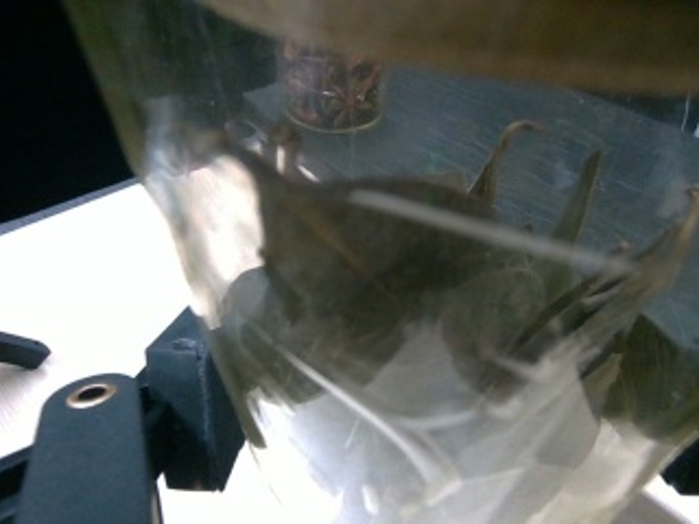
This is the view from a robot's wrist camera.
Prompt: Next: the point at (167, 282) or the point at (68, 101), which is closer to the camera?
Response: The point at (167, 282).

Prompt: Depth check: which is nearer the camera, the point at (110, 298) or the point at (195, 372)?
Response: The point at (195, 372).

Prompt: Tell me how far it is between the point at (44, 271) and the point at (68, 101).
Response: 867 millimetres.

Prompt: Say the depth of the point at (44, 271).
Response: 465 millimetres.

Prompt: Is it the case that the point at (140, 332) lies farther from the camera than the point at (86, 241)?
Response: No.

